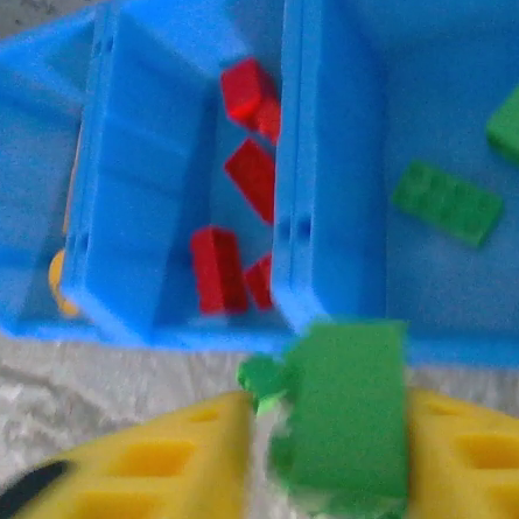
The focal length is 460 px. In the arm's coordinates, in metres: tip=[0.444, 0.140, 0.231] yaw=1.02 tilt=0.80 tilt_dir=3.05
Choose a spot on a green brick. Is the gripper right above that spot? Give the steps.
Green brick: pixel (337, 454)
Where the gripper would land: (325, 412)
Offset right in the picture ≈ 0.009 m
Offset up in the picture ≈ -0.005 m
Picture right, in the arm's axes = (cos(yaw), sin(yaw)) = (cos(1.02), sin(1.02)) = (0.523, 0.852)
Picture up, in the arm's axes = (-sin(yaw), cos(yaw)) = (-0.852, 0.523)
Move = offset right × picture right + offset up × picture up = 0.009 × (0.523, 0.852) + (-0.005) × (-0.852, 0.523) = (0.009, 0.005) m
Goal = tip + move = (0.444, 0.140) + (0.009, 0.005) = (0.453, 0.145) m
Length of the move = √(0.009² + 0.005²) = 0.010 m
Lined up (within 0.02 m)? 0.010 < 0.02, so yes
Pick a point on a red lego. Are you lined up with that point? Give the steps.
Red lego: pixel (221, 288)
Where the gripper would land: (325, 412)
Offset right in the picture ≈ -0.160 m
Offset up in the picture ≈ 0.060 m
Picture right, in the arm's axes = (cos(yaw), sin(yaw)) = (cos(1.02), sin(1.02)) = (0.523, 0.852)
Picture up, in the arm's axes = (-sin(yaw), cos(yaw)) = (-0.852, 0.523)
Move = offset right × picture right + offset up × picture up = -0.160 × (0.523, 0.852) + 0.060 × (-0.852, 0.523) = (-0.135, -0.105) m
Goal = tip + move = (0.444, 0.140) + (-0.135, -0.105) = (0.309, 0.035) m
Length of the move = √((-0.135)² + (-0.105)²) = 0.171 m
Lined up (within 0.02 m)? 0.171 ≥ 0.02, so no
